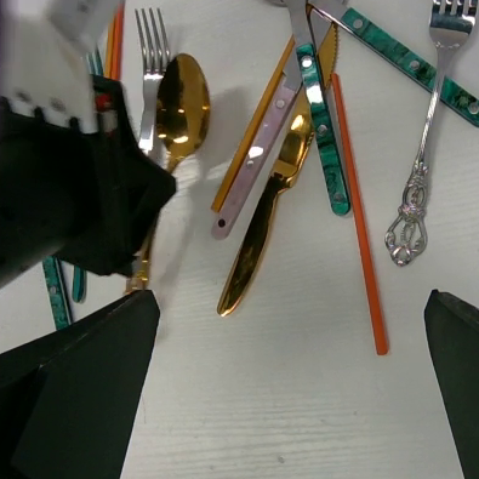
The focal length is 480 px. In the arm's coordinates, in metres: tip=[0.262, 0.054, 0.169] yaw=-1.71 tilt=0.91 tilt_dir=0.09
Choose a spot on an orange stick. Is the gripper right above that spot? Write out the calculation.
Orange stick: at (371, 285)
Spot straight below the gripper: (363, 272)
Gap right in the image ≈ 0.005 m
Gap up in the image ≈ -0.008 m
Image right, in the arm's axes = (cos(yaw), sin(yaw)) = (cos(-1.71), sin(-1.71)) = (-0.139, -0.990)
Image up, in the arm's axes = (-sin(yaw), cos(yaw)) = (0.990, -0.139)
Move = gap right × image right + gap up × image up = 0.005 × (-0.139, -0.990) + (-0.008) × (0.990, -0.139) = (-0.009, -0.004) m
Target = tip + move = (0.262, 0.054) + (-0.009, -0.004) = (0.253, 0.050) m
Distance to move = √((-0.009)² + (-0.004)²) = 0.010 m
Lined up (within 0.02 m)? 0.010 < 0.02, so yes
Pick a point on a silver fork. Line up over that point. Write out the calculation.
Silver fork: at (452, 21)
Spot straight below the gripper: (363, 272)
Gap right in the image ≈ 0.056 m
Gap up in the image ≈ 0.153 m
Image right, in the arm's axes = (cos(yaw), sin(yaw)) = (cos(-1.71), sin(-1.71)) = (-0.139, -0.990)
Image up, in the arm's axes = (-sin(yaw), cos(yaw)) = (0.990, -0.139)
Move = gap right × image right + gap up × image up = 0.056 × (-0.139, -0.990) + 0.153 × (0.990, -0.139) = (0.144, -0.077) m
Target = tip + move = (0.262, 0.054) + (0.144, -0.077) = (0.406, -0.023) m
Distance to move = √(0.144² + (-0.077)²) = 0.163 m
Lined up before the move (within 0.02 m)? 0.163 ≥ 0.02, so no
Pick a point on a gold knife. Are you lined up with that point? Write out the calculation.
Gold knife: at (288, 164)
Spot straight below the gripper: (363, 272)
Gap right in the image ≈ -0.050 m
Gap up in the image ≈ 0.072 m
Image right, in the arm's axes = (cos(yaw), sin(yaw)) = (cos(-1.71), sin(-1.71)) = (-0.139, -0.990)
Image up, in the arm's axes = (-sin(yaw), cos(yaw)) = (0.990, -0.139)
Move = gap right × image right + gap up × image up = -0.050 × (-0.139, -0.990) + 0.072 × (0.990, -0.139) = (0.078, 0.039) m
Target = tip + move = (0.262, 0.054) + (0.078, 0.039) = (0.340, 0.093) m
Distance to move = √(0.078² + 0.039²) = 0.087 m
Lined up (within 0.02 m)? 0.087 ≥ 0.02, so no
